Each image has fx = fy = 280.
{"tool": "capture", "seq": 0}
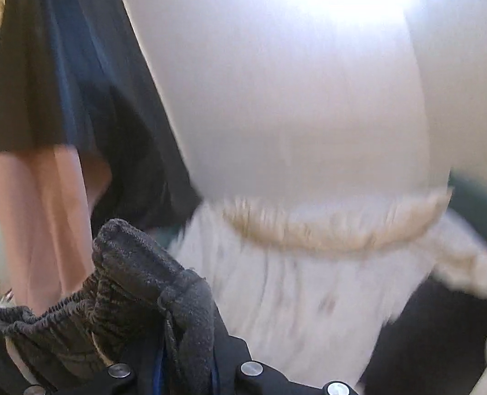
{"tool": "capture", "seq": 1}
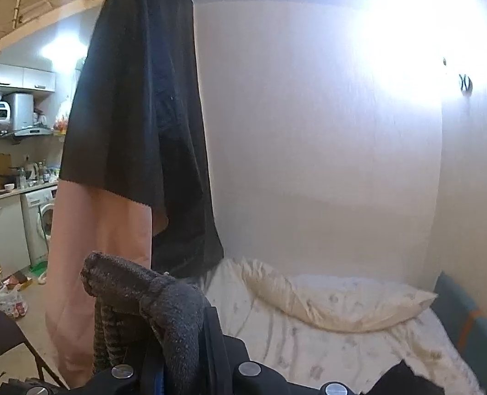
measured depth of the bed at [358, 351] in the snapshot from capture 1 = 95.8cm
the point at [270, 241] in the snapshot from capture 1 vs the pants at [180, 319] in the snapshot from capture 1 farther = the point at [270, 241] in the snapshot from capture 1
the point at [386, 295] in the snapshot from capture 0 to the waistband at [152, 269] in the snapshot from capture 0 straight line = 80.5cm
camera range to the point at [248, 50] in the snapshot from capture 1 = 161.8cm
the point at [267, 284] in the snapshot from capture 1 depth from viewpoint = 132.5cm
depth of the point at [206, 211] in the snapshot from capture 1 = 130.0cm
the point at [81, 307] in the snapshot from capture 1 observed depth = 80.9cm
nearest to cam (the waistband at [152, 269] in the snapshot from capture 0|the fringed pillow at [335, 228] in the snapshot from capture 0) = the waistband
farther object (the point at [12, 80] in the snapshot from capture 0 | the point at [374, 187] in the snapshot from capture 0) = the point at [374, 187] in the snapshot from capture 0
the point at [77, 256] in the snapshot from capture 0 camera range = 75.8cm
